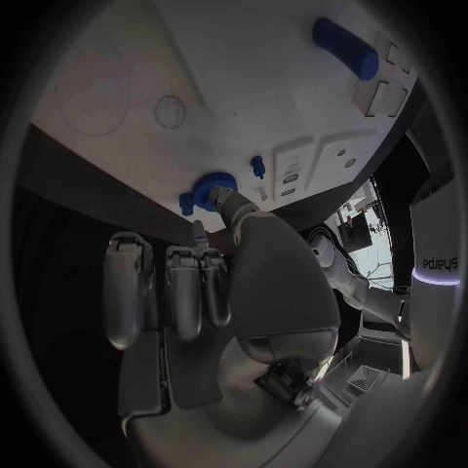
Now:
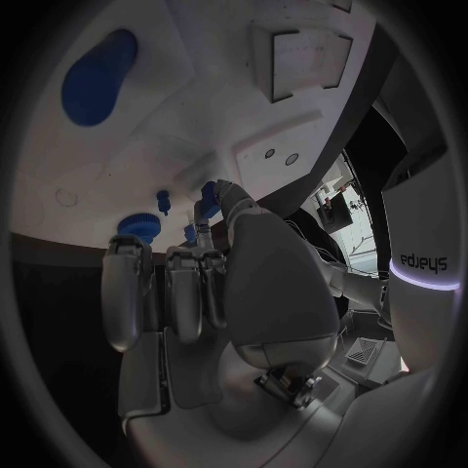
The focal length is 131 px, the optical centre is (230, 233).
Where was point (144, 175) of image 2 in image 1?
[261, 130]
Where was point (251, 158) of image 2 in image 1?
[330, 152]
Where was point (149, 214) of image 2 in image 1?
[234, 175]
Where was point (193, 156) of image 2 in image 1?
[299, 133]
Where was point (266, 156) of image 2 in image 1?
[338, 155]
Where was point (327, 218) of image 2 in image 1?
[347, 237]
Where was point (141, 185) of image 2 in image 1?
[251, 139]
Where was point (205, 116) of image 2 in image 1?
[322, 106]
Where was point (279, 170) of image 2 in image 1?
[338, 170]
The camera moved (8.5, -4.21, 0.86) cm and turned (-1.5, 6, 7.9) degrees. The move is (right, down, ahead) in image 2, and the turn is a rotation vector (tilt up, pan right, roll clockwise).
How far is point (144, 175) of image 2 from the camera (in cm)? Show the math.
Same point in image 1: (261, 130)
Lens distortion: too large to triangulate
Estimated depth ≈ 10.0 cm
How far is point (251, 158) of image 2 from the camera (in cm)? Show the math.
Same point in image 1: (330, 152)
Lens distortion: too large to triangulate
Estimated depth ≈ 13.7 cm
